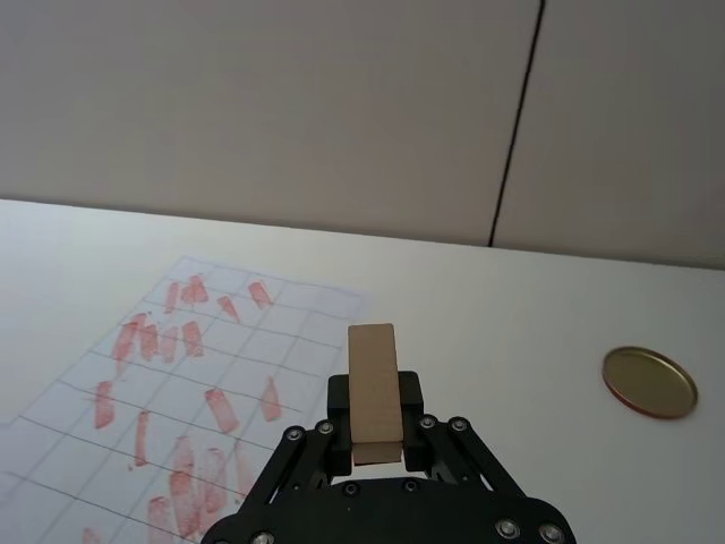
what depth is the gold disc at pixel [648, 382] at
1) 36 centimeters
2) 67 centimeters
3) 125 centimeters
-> 1
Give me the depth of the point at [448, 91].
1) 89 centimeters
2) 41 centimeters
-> 2
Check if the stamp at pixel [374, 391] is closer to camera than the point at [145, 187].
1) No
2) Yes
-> 2
